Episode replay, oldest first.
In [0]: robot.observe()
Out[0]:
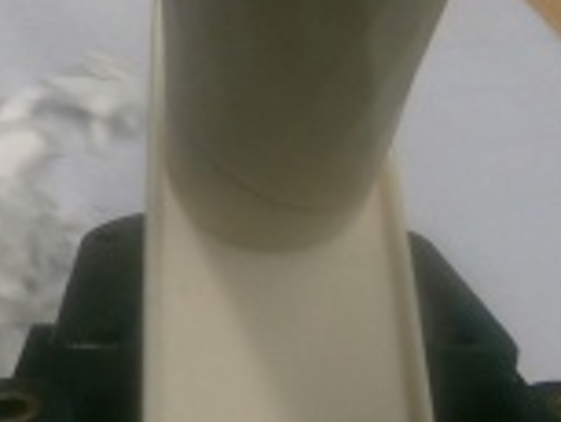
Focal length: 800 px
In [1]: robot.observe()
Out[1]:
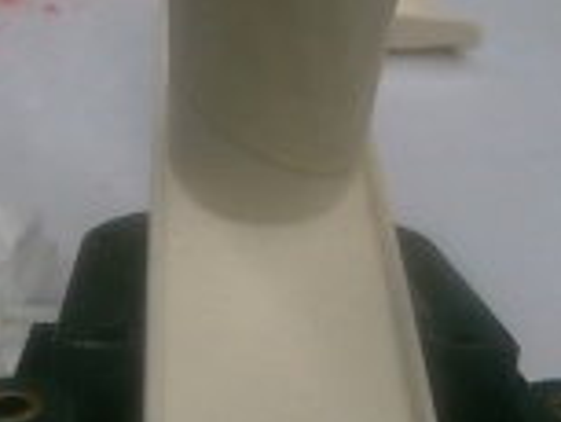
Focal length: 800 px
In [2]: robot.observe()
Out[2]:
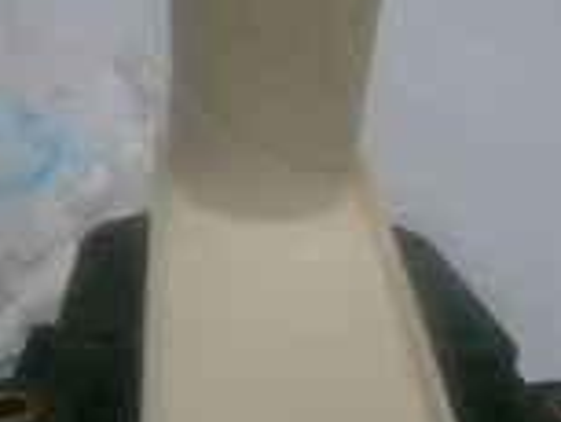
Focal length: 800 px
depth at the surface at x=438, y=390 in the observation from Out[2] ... 7.9 cm.
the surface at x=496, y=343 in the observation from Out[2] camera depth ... 8.6 cm.
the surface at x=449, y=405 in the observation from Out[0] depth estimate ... 8.1 cm.
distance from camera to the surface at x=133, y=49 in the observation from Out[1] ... 26.5 cm.
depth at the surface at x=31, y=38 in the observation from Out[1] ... 25.2 cm.
